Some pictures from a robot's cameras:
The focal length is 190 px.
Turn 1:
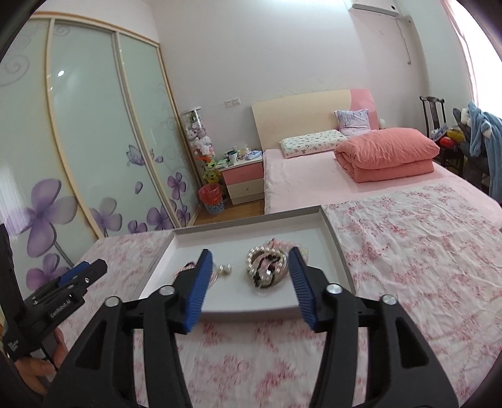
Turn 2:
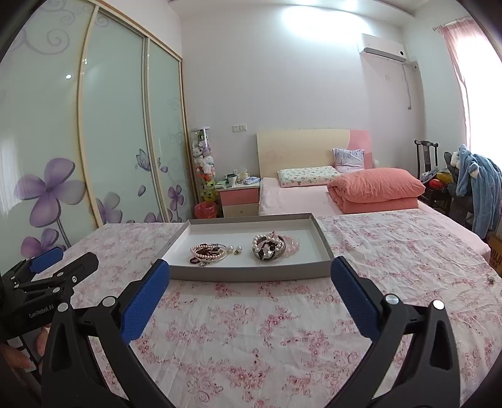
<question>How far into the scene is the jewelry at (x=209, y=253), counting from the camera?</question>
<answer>393 millimeters</answer>
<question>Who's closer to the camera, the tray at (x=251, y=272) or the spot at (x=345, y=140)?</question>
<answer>The tray at (x=251, y=272)</answer>
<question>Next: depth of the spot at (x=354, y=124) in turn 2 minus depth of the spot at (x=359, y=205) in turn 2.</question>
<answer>970 millimeters</answer>
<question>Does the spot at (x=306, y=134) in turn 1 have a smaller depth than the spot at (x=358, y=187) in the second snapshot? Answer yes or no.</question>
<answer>No</answer>
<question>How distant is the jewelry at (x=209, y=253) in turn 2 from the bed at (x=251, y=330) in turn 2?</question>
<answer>209 millimeters</answer>
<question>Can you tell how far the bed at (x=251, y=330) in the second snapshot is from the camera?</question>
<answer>212 millimeters</answer>
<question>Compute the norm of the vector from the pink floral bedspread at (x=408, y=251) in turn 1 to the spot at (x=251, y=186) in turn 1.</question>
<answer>1892 millimeters</answer>
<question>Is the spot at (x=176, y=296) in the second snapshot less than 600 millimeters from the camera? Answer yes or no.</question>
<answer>Yes</answer>
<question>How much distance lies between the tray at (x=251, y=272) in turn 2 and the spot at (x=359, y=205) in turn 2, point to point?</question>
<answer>1123 millimeters</answer>
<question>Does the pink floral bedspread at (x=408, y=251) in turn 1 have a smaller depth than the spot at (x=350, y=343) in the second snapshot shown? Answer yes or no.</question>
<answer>No</answer>
